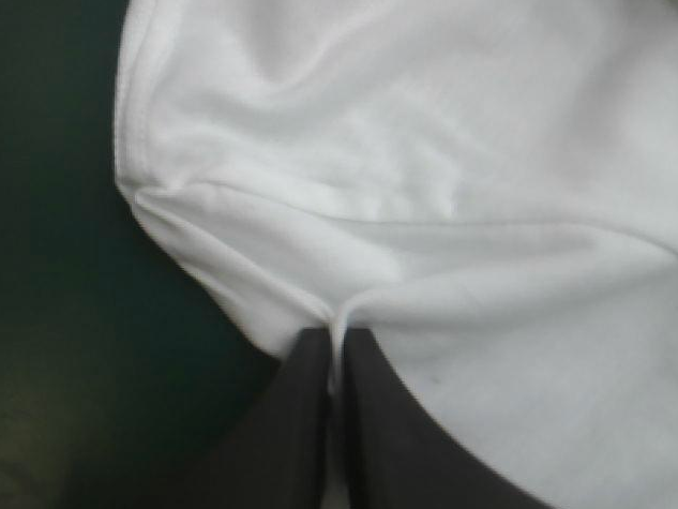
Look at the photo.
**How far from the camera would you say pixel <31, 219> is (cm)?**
about 11.7 centimetres

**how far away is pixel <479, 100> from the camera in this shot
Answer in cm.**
about 13.7 centimetres

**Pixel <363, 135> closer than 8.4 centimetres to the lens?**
no

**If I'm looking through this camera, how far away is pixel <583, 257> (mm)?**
about 127 millimetres

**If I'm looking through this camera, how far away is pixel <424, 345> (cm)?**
about 12.2 centimetres

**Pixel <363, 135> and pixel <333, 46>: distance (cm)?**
about 2.3 centimetres

